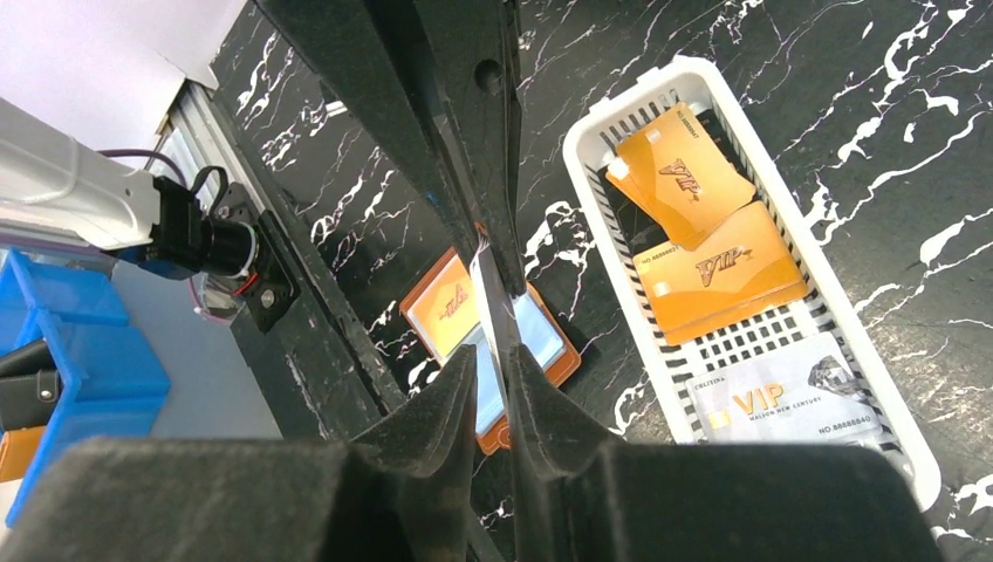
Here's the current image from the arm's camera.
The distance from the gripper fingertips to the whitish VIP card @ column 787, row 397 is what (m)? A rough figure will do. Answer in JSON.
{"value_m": 0.22}
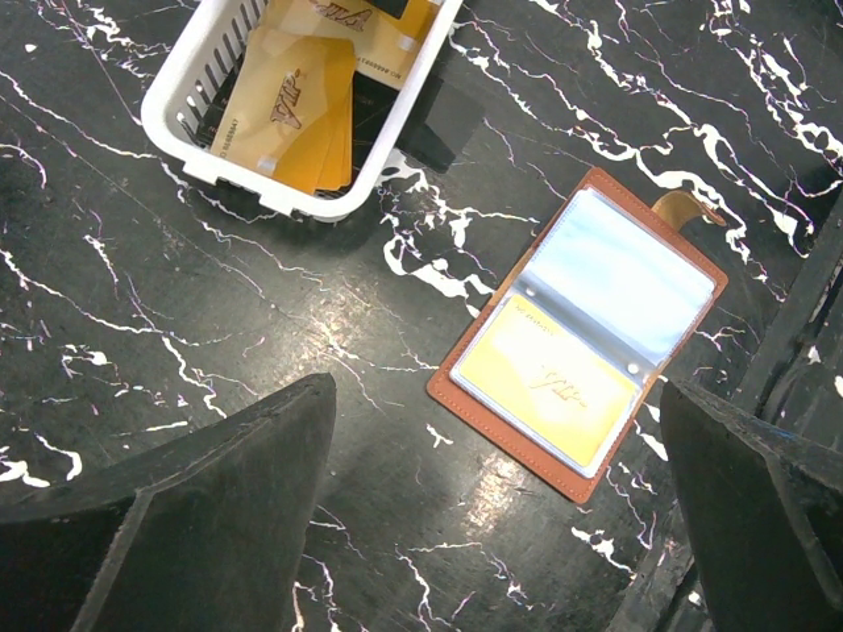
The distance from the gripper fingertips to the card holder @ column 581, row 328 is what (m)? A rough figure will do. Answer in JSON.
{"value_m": 0.17}
